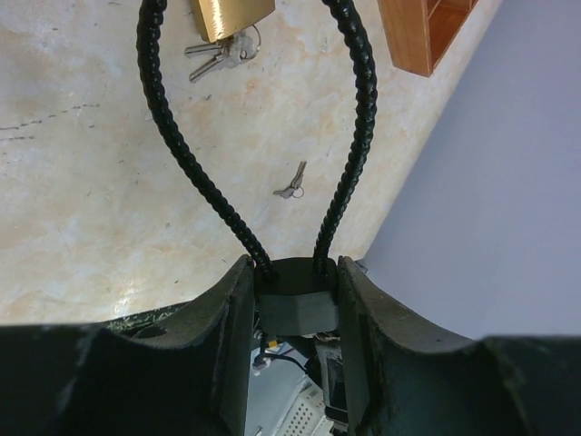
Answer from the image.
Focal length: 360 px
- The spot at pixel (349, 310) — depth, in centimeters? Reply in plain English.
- In camera coordinates, the spot at pixel (349, 310) has a depth of 10.2 centimeters.
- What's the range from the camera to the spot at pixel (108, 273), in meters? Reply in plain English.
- The spot at pixel (108, 273) has a depth from the camera of 0.253 meters.
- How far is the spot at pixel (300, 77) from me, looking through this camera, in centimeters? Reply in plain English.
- From the viewpoint of this photo, the spot at pixel (300, 77) is 30.8 centimeters away.
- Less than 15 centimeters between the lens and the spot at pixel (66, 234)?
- Nope.
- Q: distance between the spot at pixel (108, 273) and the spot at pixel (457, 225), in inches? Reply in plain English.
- Going straight from the spot at pixel (108, 273) to the spot at pixel (457, 225) covers 25.5 inches.
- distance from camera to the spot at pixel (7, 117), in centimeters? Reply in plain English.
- The camera is separated from the spot at pixel (7, 117) by 16.2 centimeters.
